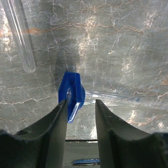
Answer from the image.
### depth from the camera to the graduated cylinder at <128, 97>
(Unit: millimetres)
224

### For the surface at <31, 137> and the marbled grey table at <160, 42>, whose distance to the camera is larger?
marbled grey table at <160, 42>

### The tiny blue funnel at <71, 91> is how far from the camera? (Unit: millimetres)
149

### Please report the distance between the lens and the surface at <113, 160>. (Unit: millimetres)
61

